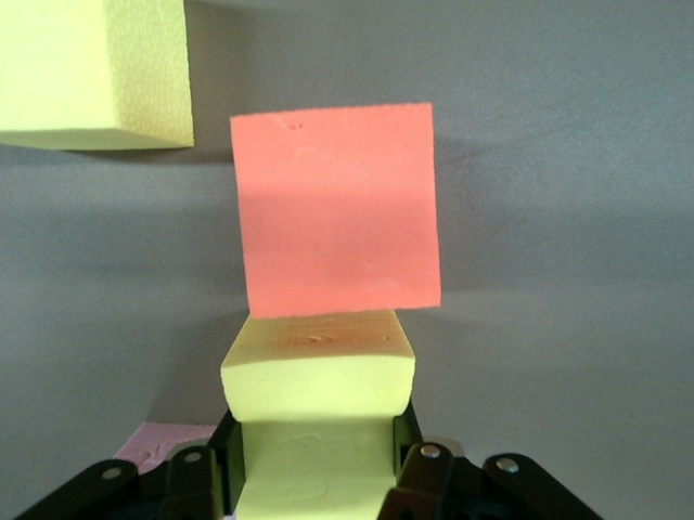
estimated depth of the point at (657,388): 19.2 centimetres
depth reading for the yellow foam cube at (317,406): 13.0 centimetres
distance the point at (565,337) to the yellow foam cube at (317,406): 12.4 centimetres
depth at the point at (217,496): 9.5 centimetres
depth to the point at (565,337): 19.0 centimetres
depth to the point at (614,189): 17.8 centimetres
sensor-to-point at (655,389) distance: 19.2 centimetres
